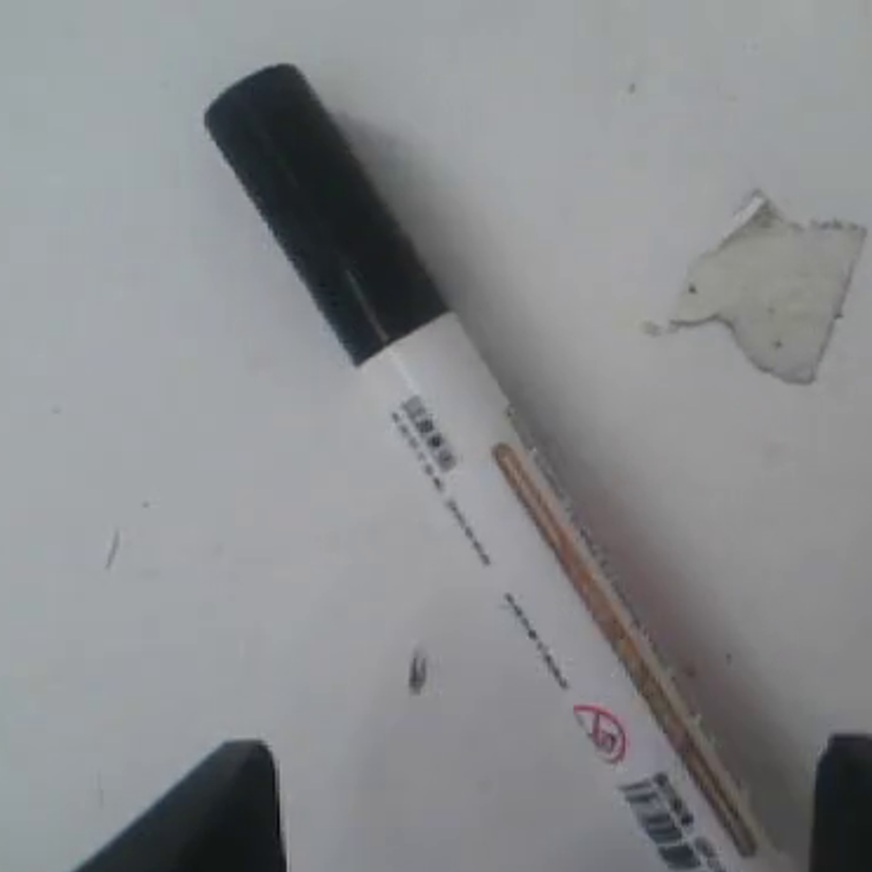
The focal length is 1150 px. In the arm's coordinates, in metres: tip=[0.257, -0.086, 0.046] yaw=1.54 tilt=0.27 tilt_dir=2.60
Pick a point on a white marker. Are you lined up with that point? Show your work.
White marker: at (532, 562)
Going straight down, the gripper lands at: (514, 733)
Offset right in the image: about 0.000 m
Offset up in the image: about 0.023 m
Image right, in the arm's axes = (cos(yaw), sin(yaw)) = (cos(1.54), sin(1.54)) = (0.031, 1.000)
Image up, in the arm's axes = (-sin(yaw), cos(yaw)) = (-1.000, 0.031)
Move = offset right * image right + offset up * image up = 0.000 * (0.031, 1.000) + 0.023 * (-1.000, 0.031) = (-0.023, 0.001) m
New position = tip + move = (0.257, -0.086) + (-0.023, 0.001) = (0.234, -0.085) m
Distance to move = sqrt((-0.023)^2 + 0.001^2) = 0.023 m
Lined up (within 0.02 m)? 0.023 >= 0.02, so no
